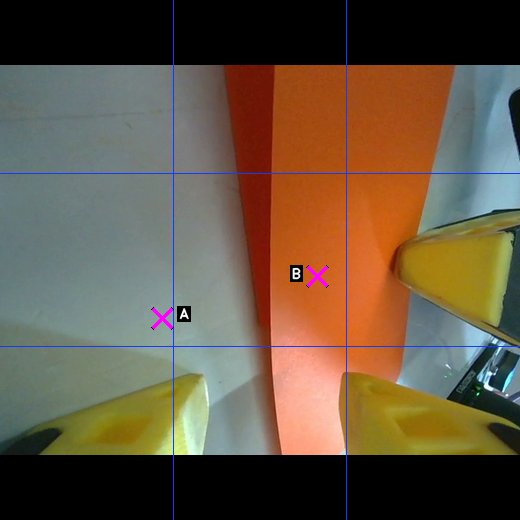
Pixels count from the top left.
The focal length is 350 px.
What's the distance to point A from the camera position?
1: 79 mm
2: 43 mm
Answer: 1
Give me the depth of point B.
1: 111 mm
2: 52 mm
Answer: 1
